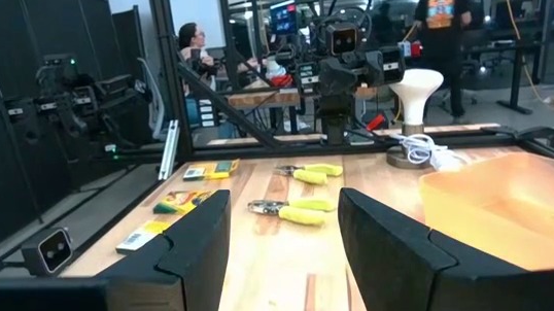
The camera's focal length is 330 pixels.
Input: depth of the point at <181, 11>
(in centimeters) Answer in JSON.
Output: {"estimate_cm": 270.7}
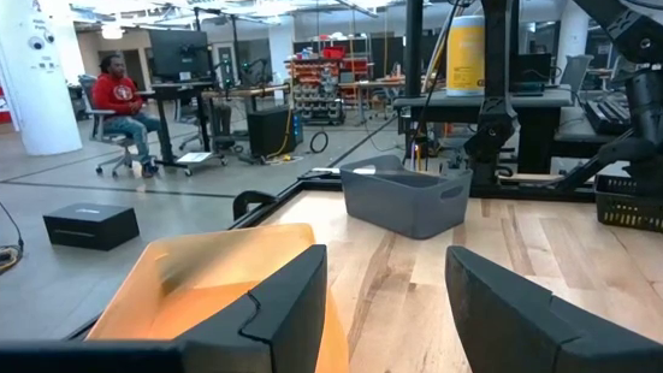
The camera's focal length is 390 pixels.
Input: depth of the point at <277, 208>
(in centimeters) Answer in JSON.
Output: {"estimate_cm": 75.6}
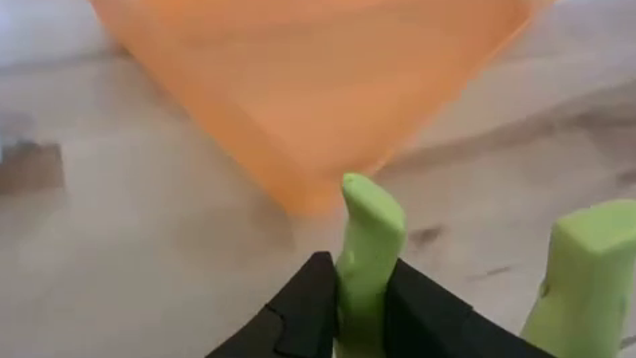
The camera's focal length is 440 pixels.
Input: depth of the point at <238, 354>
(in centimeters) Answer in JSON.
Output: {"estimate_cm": 5.9}
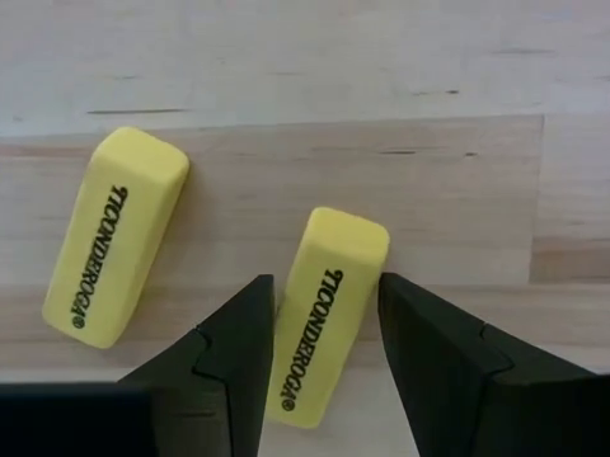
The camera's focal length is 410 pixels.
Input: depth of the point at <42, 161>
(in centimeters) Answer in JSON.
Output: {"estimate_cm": 11.3}
